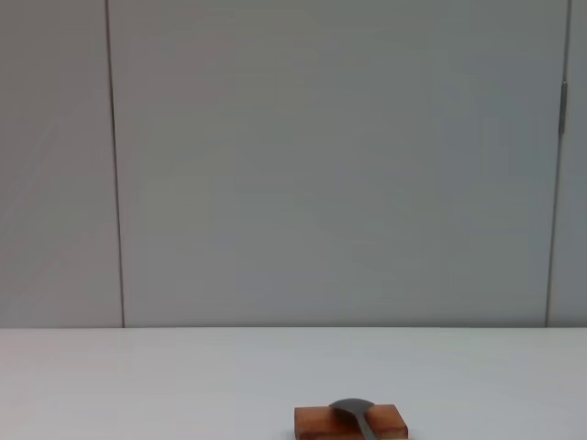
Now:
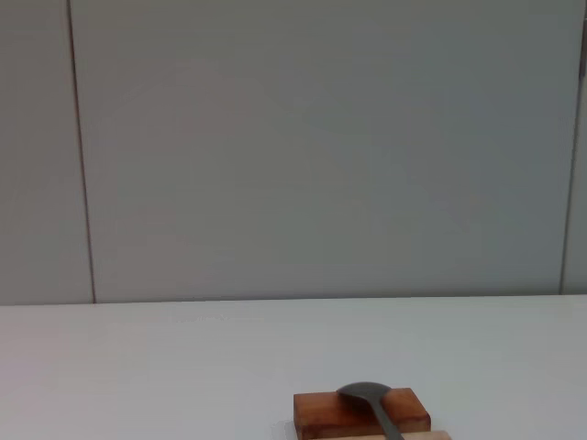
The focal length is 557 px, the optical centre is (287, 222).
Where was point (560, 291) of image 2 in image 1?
[546, 324]
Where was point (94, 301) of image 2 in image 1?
[123, 325]
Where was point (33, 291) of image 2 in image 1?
[70, 315]
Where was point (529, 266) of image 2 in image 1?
[516, 301]
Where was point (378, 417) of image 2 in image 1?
[360, 426]
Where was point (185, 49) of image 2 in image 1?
[209, 106]
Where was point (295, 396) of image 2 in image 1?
[296, 409]
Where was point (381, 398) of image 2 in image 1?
[365, 411]
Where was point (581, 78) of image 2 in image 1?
[560, 133]
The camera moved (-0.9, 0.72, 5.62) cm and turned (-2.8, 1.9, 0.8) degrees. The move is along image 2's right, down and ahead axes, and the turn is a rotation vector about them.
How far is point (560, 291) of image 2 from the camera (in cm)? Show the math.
In image 1: (546, 324)
Lens distortion: small
Without the rotation = (546, 324) rotated by (2.8, -1.9, -0.8) degrees = (523, 291)
Parallax in x = 523 - 560 = -37 px
Pixels from centre = 523 - 287 = 236 px
Depth = (focal length · move right - pixels from centre · move ahead) / parallax = (557 · (-0.9) - 236 · 5.62) / (-37) = (-501.3 - 1326.32) / (-37) = -1827.62 / (-37) = 49.4 cm
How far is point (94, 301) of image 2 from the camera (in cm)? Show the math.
In image 1: (123, 325)
Lens distortion: small
Without the rotation = (123, 325) rotated by (2.8, -1.9, -0.8) degrees = (105, 300)
Parallax in x = 105 - 94 = 11 px
Pixels from centre = 105 - 287 = -182 px
Depth = (focal length · move right - pixels from centre · move ahead) / parallax = (557 · (-0.9) - (-182) · 5.62) / 11 = (-501.3 - (-1022.84)) / 11 = 521.54 / 11 = 47.4 cm
